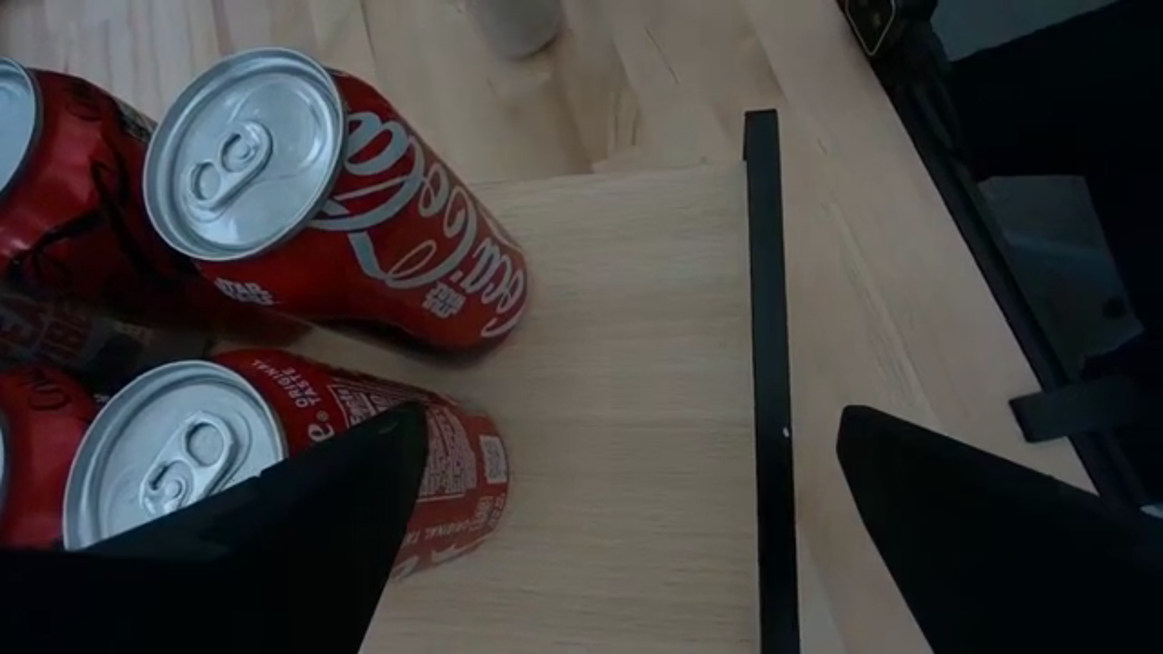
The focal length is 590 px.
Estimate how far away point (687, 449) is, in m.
0.217
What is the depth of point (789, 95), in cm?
39.2
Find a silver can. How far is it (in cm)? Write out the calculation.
Position in the image: (184, 436)
Endpoints: (67, 482), (260, 398)
Apparent span = sqrt((260 - 67)^2 + (482 - 398)^2) = 210 px
True span ≈ 4.5 cm
Depth = focal length * true span / apparent span = 590 * 4.5 / 210 = 12.6 cm
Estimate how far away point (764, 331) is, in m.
0.187
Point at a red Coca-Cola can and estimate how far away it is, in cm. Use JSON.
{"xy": [324, 218], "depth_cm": 12.8}
